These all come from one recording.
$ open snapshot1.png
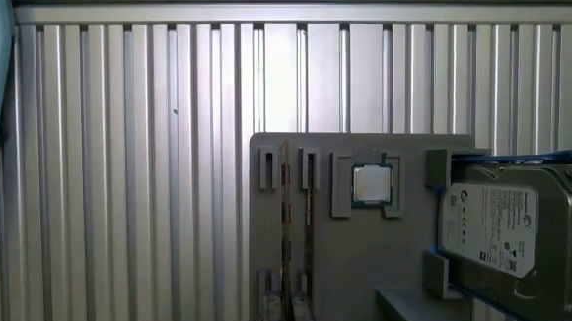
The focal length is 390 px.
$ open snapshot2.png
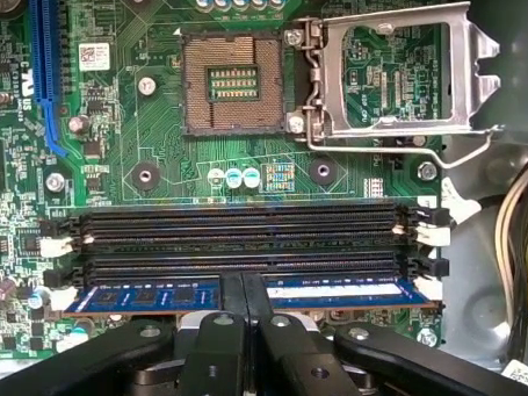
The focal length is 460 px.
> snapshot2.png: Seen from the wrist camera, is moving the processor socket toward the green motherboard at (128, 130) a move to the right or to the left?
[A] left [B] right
[A] left
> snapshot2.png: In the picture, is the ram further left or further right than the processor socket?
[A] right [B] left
[B] left
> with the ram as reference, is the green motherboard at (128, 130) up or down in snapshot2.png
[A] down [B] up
[B] up
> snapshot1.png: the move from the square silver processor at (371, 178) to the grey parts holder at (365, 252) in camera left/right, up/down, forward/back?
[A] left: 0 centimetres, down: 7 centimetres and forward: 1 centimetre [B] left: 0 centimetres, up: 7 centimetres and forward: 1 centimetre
[A] left: 0 centimetres, down: 7 centimetres and forward: 1 centimetre
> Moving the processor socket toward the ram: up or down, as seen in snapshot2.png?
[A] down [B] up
[A] down
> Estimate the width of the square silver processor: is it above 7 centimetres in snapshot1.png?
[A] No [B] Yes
[A] No
